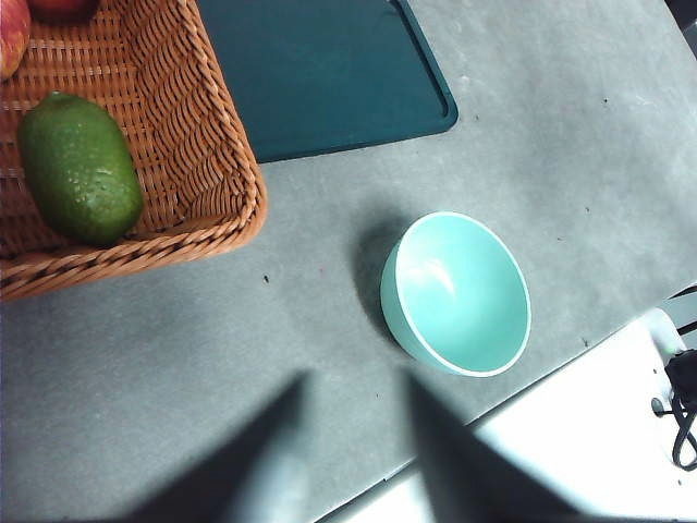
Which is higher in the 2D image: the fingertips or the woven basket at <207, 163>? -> The woven basket at <207, 163> is higher in the 2D image.
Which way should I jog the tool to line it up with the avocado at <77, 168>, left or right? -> I'm going with left.
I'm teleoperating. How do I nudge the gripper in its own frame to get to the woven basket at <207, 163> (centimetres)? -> Move 9 centimetres to the left, 2 centimetres up and 20 centimetres forward.
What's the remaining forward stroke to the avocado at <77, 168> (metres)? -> Still 0.14 metres.
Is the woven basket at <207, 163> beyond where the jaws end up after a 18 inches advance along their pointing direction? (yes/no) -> No
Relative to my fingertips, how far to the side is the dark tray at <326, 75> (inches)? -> About 1 inch to the left, I think.
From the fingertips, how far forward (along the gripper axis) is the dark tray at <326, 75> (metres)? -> About 0.34 metres along the axis.
